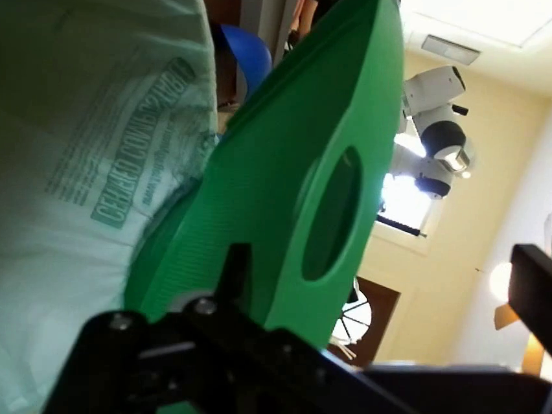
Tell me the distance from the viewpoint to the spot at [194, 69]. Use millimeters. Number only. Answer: 292
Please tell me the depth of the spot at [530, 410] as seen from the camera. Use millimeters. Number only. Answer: 83
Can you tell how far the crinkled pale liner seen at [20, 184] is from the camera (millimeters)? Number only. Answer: 289
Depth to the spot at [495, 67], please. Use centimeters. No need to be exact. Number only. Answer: 325
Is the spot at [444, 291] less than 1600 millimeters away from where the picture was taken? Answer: no
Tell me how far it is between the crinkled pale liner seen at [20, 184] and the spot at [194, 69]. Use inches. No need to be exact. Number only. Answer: 5
